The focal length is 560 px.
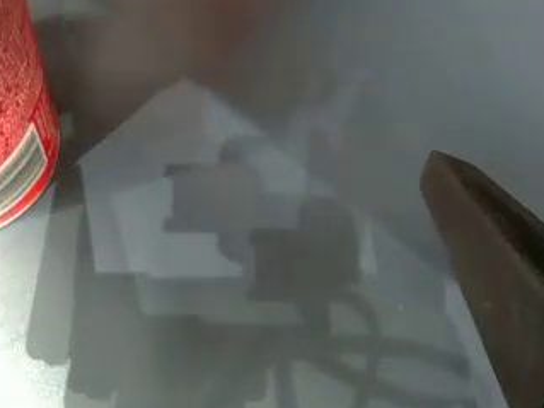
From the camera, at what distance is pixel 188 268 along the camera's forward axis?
19.5cm

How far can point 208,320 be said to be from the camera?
0.629ft

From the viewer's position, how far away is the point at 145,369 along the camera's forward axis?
0.605ft

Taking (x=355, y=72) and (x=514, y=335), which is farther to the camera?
(x=355, y=72)

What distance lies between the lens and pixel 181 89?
0.205 metres

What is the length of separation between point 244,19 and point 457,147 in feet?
0.312

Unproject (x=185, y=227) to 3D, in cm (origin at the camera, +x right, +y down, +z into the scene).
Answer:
(-3.2, 0.9, 19.9)

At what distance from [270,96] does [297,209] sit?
0.144 feet

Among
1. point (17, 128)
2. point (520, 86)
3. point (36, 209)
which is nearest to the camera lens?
point (17, 128)

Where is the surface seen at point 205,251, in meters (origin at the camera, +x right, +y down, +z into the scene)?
(-0.024, 0.017, 0.197)

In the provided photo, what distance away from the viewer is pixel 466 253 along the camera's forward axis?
110 millimetres

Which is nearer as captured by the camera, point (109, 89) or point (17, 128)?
point (17, 128)

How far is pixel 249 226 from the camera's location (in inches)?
7.94

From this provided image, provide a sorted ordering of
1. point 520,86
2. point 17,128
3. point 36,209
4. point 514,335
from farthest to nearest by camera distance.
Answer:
point 520,86 > point 36,209 > point 17,128 > point 514,335

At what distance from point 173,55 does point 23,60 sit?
0.099 metres

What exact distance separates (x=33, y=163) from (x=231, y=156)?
76 mm

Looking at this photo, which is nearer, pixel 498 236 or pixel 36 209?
pixel 498 236

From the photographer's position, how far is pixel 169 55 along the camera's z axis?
0.674 ft

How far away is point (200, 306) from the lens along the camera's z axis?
0.192 m

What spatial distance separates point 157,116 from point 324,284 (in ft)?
0.280

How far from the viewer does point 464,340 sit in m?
0.211

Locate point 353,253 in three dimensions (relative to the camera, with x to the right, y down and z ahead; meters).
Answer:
(0.028, 0.017, 0.206)

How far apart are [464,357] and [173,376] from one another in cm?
10.2
